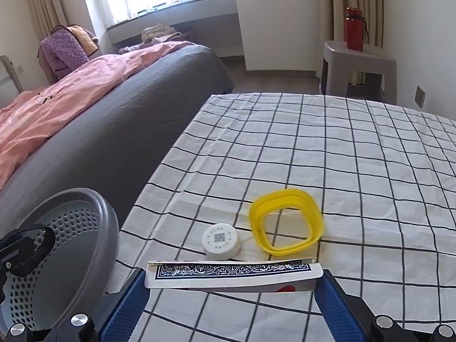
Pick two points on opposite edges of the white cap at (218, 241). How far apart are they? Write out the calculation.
Real size: about 3.8 cm
Edge pixels: (202, 245), (239, 237)
Size in the image = sqrt((239 - 202)^2 + (245 - 237)^2) = 38 px
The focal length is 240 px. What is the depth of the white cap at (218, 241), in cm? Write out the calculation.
Distance = focal length * real size / size in the image = 240 * 3.8 / 38 = 24.0 cm
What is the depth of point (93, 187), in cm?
48.2
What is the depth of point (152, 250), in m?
0.254
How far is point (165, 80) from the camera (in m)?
0.701
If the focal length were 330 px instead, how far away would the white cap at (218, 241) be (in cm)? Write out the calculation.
Distance = focal length * real size / size in the image = 330 * 3.8 / 38 = 33.0 cm
